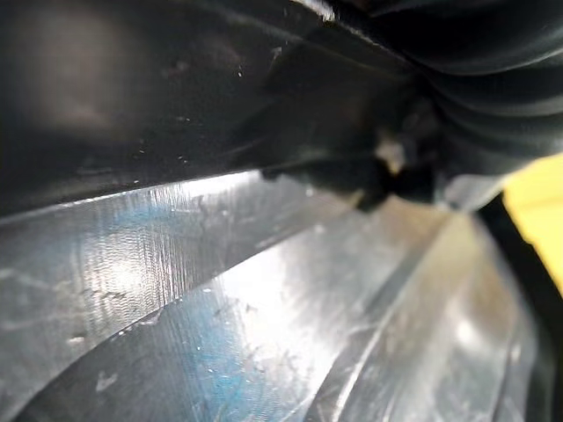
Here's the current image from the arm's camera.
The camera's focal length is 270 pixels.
Is pixel (150, 189) or is pixel (30, 109) the farther one from the camera? pixel (150, 189)
Who's farther from the camera here, pixel (8, 374) or pixel (200, 176)? pixel (200, 176)
What's the camera's distance to pixel (261, 105)? Answer in cm. Round it. roughly 6 cm
how far away is pixel (184, 185) from the camera in this shot
Answer in cm. Round it. roughly 7 cm
In the actual world, pixel (200, 176) is how far from pixel (300, 79)? Answer in cm. Round it. roughly 4 cm
Distance from pixel (150, 189) to pixel (30, 109)? Answer in cm. Round it. roughly 3 cm
what is distance of pixel (300, 79) to the camera
Answer in cm. Round it. roughly 6 cm
